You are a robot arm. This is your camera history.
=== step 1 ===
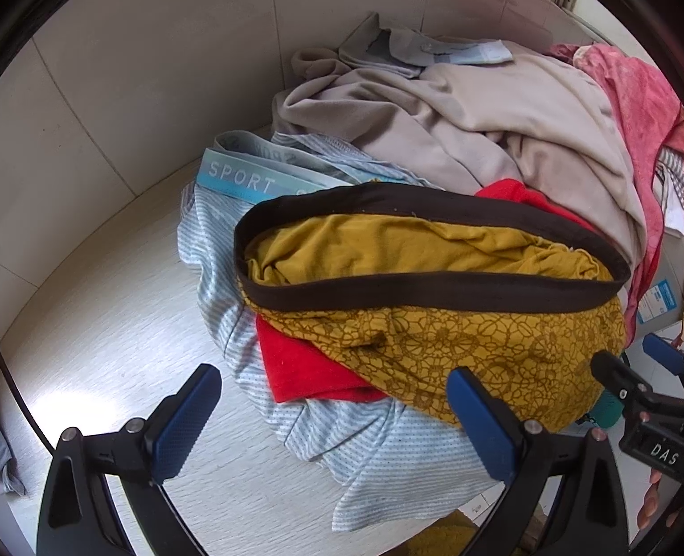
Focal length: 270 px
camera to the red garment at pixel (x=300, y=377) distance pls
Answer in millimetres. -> The camera is 144 mm from the red garment at pixel (x=300, y=377).
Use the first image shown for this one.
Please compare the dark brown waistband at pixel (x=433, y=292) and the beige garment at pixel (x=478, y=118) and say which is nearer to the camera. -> The dark brown waistband is closer to the camera.
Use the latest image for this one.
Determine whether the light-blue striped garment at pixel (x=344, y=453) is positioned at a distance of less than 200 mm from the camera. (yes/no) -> Yes
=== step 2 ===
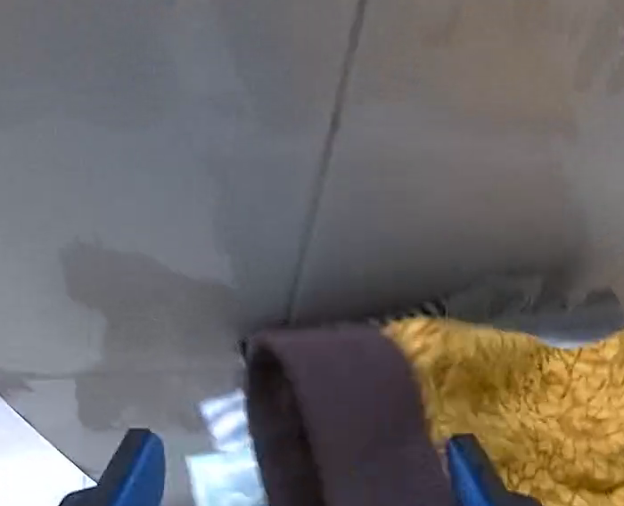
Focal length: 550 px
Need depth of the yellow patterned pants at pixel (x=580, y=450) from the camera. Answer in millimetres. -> 157 mm from the camera.
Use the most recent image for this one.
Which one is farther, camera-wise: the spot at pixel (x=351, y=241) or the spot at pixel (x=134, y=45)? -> The spot at pixel (x=351, y=241) is the farther one.
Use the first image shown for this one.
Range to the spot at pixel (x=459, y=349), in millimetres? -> The spot at pixel (x=459, y=349) sits about 153 mm away.
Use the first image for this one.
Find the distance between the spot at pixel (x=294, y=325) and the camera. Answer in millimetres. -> 157 mm.
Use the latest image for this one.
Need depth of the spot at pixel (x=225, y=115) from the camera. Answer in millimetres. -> About 160 mm.
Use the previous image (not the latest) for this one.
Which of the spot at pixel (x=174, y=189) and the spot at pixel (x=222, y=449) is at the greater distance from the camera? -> The farther one is the spot at pixel (x=174, y=189).
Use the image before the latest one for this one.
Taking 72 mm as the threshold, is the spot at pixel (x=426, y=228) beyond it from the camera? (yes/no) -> Yes
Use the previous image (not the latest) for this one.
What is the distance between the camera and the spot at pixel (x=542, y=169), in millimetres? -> It's roughly 188 mm from the lens.
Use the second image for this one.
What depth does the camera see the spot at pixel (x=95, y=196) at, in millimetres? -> Roughly 179 mm.
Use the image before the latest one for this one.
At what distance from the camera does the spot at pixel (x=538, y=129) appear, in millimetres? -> 168 mm from the camera.
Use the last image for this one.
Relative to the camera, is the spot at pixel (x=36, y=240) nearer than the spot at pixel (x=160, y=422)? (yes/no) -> Yes
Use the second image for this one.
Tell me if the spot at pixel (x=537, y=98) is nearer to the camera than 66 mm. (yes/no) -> No
